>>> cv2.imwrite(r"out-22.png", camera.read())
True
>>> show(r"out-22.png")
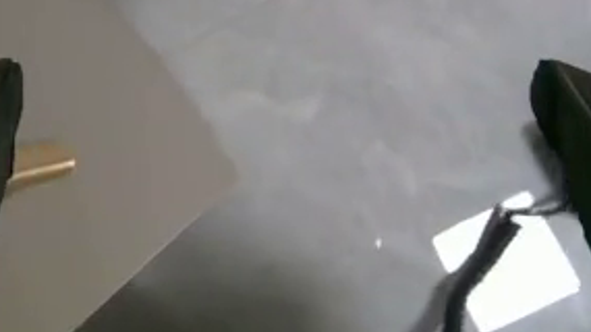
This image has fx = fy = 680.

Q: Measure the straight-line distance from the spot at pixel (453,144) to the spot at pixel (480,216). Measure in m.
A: 0.081
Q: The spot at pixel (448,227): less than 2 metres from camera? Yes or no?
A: Yes
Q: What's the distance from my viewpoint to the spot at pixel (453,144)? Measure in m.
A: 0.734
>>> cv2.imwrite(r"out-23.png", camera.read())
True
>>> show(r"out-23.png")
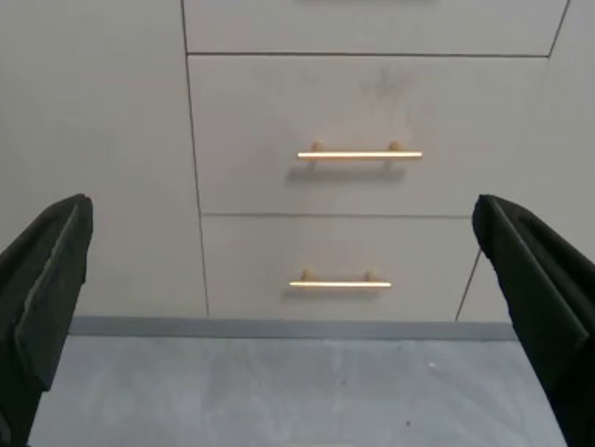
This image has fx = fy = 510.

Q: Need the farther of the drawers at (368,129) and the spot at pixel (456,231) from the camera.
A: spot at pixel (456,231)
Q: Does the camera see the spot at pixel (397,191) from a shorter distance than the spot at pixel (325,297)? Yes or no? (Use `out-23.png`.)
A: Yes
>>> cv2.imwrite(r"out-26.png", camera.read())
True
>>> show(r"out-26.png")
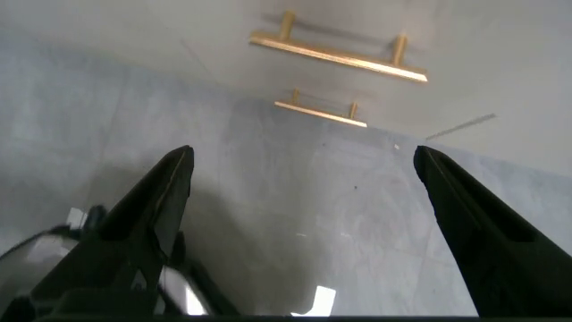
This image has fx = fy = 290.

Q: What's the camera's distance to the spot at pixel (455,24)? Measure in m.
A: 0.194
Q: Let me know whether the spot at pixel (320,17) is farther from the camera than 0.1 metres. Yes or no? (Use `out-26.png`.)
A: Yes
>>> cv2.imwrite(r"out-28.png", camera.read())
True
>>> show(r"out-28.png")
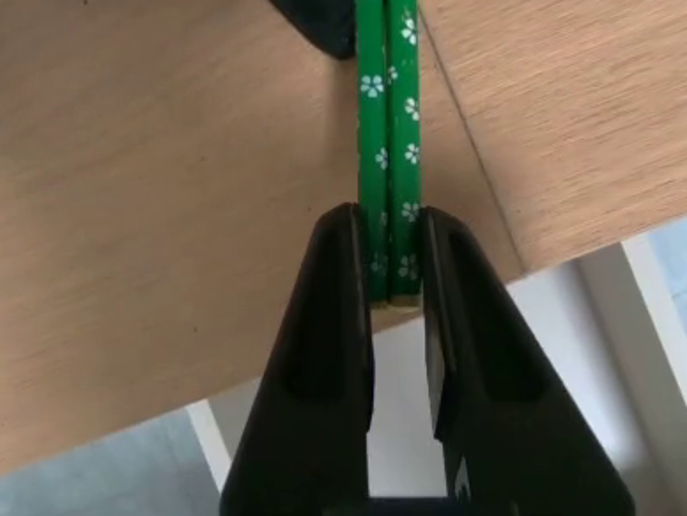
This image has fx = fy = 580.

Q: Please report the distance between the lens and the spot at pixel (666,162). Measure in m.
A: 0.128
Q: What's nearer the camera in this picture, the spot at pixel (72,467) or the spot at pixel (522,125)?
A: spot at pixel (522,125)
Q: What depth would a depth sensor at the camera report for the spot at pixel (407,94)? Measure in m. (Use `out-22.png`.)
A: 0.731
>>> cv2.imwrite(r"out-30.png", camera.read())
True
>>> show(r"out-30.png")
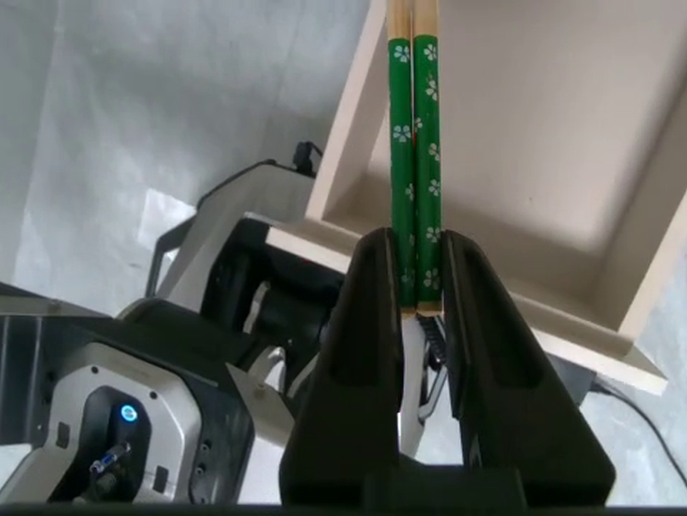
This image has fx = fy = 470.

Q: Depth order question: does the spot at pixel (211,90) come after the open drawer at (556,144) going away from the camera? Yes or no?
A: Yes
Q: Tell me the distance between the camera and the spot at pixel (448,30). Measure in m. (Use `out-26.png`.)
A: 0.203
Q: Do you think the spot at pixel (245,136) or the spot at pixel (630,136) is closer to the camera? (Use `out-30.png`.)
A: spot at pixel (630,136)
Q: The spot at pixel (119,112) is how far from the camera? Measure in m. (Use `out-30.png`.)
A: 1.110
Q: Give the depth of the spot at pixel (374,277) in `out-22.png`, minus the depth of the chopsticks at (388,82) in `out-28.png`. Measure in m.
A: 0.623
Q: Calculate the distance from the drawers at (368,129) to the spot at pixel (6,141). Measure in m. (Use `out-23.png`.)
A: 0.467
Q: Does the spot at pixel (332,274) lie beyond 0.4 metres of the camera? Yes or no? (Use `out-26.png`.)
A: Yes
